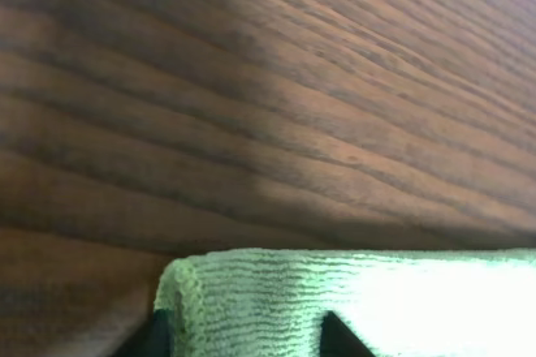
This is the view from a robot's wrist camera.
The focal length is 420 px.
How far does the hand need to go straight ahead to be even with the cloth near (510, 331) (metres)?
0.057
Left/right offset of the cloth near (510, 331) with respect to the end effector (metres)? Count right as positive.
0.112
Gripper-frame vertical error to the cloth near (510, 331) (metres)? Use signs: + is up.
-0.059
